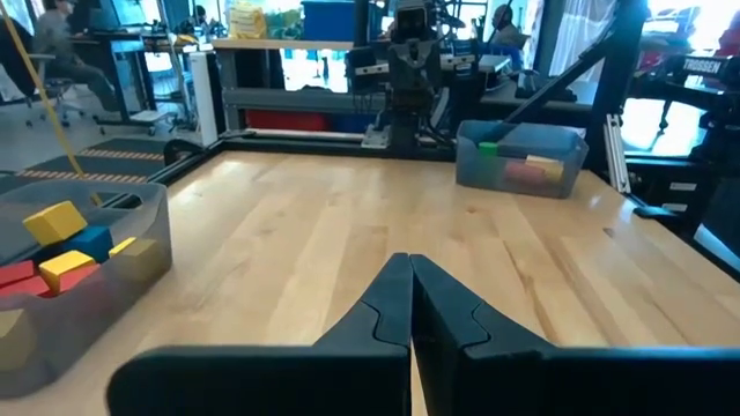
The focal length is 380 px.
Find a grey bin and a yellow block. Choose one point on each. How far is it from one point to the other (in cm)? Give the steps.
Grey bin: pixel (559, 140), depth ~ 65.0 cm
Yellow block: pixel (58, 223), depth ~ 36.7 cm
Offset across the image ~ 65.0 cm
Depth offset = 65.0 - 36.7 = 28.3 cm
Total distance = sqrt(offset across the image**2 + depth offset**2) = sqrt(65.0**2 + 28.3**2) = 70.9 cm
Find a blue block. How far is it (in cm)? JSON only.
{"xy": [90, 242], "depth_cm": 37.6}
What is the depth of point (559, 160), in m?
0.57
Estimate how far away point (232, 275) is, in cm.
37.9
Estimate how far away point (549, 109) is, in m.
0.95
